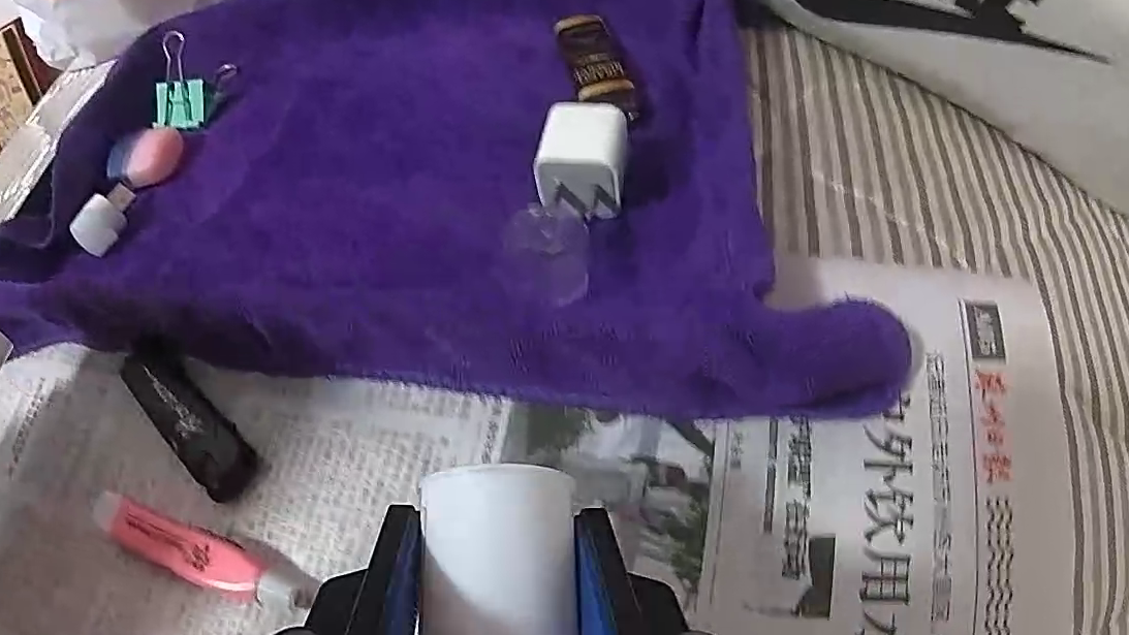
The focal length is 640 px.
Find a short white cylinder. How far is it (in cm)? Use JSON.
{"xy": [498, 527], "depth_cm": 10.4}
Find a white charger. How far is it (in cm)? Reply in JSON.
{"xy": [585, 135], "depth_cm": 19.6}
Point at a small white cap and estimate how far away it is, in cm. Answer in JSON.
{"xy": [97, 223], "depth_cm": 25.0}
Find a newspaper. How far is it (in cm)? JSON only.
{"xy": [906, 540], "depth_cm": 14.2}
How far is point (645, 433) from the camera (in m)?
0.176
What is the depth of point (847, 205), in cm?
20.1
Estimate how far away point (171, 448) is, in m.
0.195
